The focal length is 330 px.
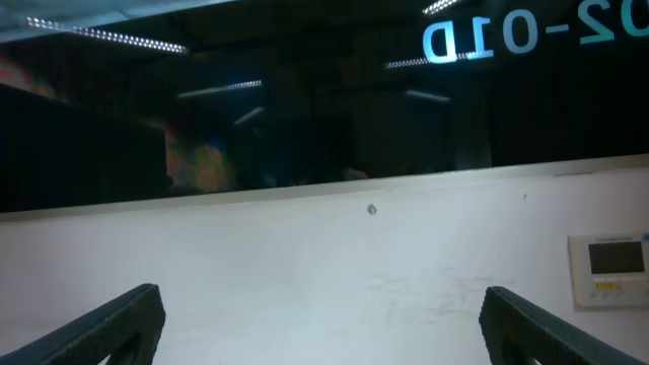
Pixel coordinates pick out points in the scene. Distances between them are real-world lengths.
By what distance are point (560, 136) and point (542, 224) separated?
172 mm

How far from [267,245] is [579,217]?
23.15 inches

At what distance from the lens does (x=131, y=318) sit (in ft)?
0.260

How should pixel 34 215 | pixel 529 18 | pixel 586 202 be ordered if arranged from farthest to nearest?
pixel 34 215 > pixel 529 18 > pixel 586 202

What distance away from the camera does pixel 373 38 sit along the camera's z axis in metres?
0.674

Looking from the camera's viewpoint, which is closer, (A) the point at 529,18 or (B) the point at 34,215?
(A) the point at 529,18

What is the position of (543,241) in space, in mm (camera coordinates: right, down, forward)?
(404, 110, 595)

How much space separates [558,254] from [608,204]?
125 millimetres

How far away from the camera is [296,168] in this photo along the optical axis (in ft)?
2.288

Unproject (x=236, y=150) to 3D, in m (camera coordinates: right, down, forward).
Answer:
(-0.185, -0.067, 0.720)

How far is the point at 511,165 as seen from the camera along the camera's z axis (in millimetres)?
627

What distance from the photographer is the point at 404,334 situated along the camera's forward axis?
631 mm

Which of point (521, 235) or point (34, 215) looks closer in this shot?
point (521, 235)

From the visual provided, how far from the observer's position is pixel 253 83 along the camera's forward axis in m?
0.718

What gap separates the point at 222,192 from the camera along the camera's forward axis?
72.3 centimetres

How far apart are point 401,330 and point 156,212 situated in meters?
0.568

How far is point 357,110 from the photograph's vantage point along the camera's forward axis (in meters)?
0.679
